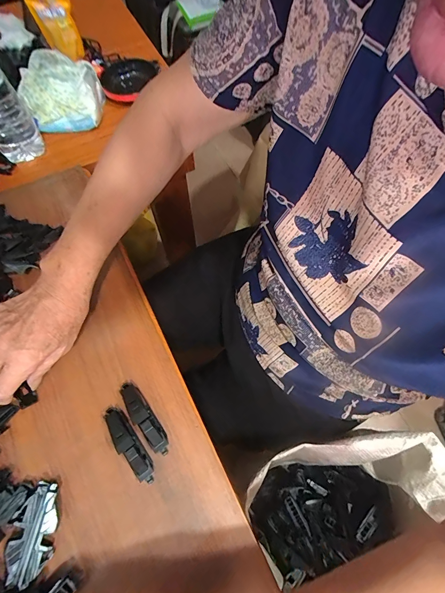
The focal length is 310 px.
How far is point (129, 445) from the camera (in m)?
0.302
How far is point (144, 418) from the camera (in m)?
0.311
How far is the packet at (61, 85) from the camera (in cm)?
48.8
